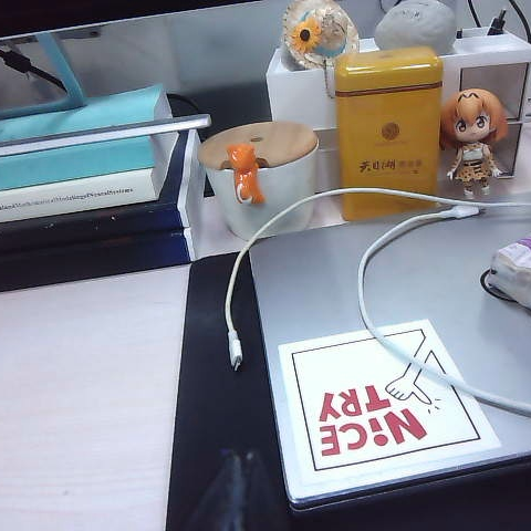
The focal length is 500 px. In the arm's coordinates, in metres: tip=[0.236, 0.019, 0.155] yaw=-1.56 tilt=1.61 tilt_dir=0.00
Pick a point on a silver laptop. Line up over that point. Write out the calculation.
Silver laptop: at (486, 365)
Where the gripper would land: below the picture
Gap right in the picture ≈ 0.096 m
Gap up in the picture ≈ 0.141 m
Picture right, in the arm's axes = (cos(yaw), sin(yaw)) = (cos(-1.56), sin(-1.56)) = (0.011, -1.000)
Picture up, in the arm's axes = (-sin(yaw), cos(yaw)) = (1.000, 0.011)
Move = gap right * picture right + gap up * picture up = 0.096 * (0.011, -1.000) + 0.141 * (1.000, 0.011) = (0.142, -0.094) m
Goal = tip + move = (0.236, 0.019) + (0.142, -0.094) = (0.378, -0.075) m
Distance to move = sqrt(0.142^2 + (-0.094)^2) = 0.170 m
Lined up already (within 0.02 m)? 0.170 >= 0.02, so no
